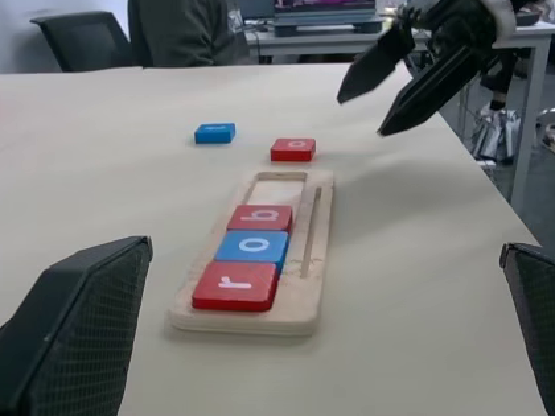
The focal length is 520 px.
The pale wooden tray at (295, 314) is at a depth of 0.194 m.
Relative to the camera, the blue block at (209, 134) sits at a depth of 0.408 m.
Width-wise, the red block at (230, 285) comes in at 0.031 m.
